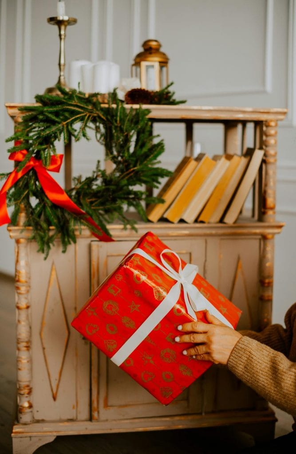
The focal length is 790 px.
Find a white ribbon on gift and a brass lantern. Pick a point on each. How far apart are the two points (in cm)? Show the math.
White ribbon on gift: at (168, 302), depth ≈ 181.9 cm
Brass lantern: at (151, 66), depth ≈ 241.1 cm
Gap in the image plane ≈ 66.6 cm
Depth gap = 241.1 - 181.9 = 59.2 cm
Total distance = √(gap in the image plane² + depth gap²) = √(66.6² + 59.2²) = 89.1 cm
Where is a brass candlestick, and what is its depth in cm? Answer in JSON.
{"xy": [61, 58], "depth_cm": 237.7}
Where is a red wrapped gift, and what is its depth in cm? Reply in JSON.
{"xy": [151, 316], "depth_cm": 184.5}
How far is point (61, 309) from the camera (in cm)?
218.6
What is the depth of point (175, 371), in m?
1.885
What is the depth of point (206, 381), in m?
2.259
